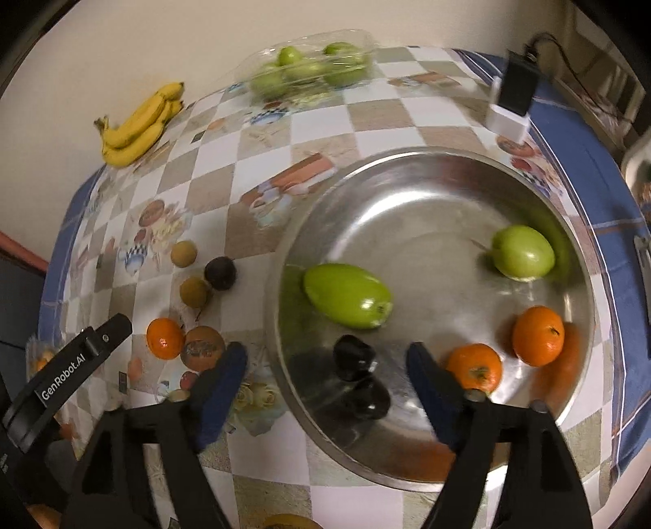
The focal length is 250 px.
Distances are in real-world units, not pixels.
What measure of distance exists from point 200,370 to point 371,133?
27.5cm

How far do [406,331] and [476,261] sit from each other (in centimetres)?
7.6

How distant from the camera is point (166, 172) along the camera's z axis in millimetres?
283

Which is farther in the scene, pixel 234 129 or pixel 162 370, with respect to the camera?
pixel 234 129

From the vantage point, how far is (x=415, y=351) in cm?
9.9

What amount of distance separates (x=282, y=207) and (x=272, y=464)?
0.213 meters

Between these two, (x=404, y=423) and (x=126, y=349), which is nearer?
(x=404, y=423)

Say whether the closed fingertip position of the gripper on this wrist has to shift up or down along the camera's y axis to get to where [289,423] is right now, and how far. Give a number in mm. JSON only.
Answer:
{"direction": "down", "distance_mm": 67}

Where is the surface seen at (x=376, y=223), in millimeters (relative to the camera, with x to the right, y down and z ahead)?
(40, -43, 185)

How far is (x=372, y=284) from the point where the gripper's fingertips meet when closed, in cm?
4.5

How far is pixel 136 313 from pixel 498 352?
1.129 feet

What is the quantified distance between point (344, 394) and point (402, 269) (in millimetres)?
95

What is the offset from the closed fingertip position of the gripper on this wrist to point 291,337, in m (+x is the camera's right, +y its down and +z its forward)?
(-0.021, -0.001, 0.024)

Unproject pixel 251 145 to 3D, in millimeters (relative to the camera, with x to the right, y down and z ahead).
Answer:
(-85, -156, 251)

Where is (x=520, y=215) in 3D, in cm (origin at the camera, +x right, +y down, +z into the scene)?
(15.9, -5.2, 15.1)

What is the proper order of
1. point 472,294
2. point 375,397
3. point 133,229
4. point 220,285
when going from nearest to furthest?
point 375,397
point 472,294
point 220,285
point 133,229

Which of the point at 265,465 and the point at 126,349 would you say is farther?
the point at 126,349

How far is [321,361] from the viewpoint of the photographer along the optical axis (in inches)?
6.28

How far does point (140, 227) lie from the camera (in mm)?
260

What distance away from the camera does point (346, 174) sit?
16.9 centimetres

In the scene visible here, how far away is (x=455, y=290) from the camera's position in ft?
0.524

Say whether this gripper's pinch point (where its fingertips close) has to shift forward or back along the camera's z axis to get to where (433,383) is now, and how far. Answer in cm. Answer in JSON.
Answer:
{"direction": "back", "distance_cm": 5.0}

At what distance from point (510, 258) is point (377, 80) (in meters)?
0.286

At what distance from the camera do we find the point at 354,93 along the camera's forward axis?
24.8 centimetres

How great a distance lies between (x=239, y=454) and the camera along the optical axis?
0.154 meters

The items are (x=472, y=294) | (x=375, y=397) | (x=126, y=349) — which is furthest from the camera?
(x=126, y=349)

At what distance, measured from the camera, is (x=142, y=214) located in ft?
0.878
